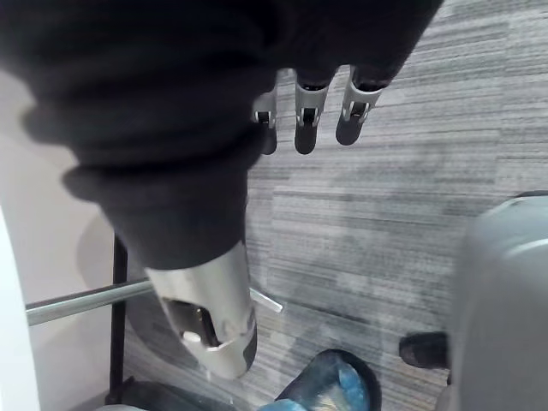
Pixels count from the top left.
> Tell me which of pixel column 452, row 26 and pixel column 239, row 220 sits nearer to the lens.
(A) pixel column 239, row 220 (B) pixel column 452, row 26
A
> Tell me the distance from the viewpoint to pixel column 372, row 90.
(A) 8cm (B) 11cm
B
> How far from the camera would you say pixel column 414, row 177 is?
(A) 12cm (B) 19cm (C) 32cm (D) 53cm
D
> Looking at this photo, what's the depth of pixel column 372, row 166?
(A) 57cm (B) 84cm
A
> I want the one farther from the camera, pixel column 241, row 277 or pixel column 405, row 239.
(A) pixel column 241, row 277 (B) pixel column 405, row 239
B
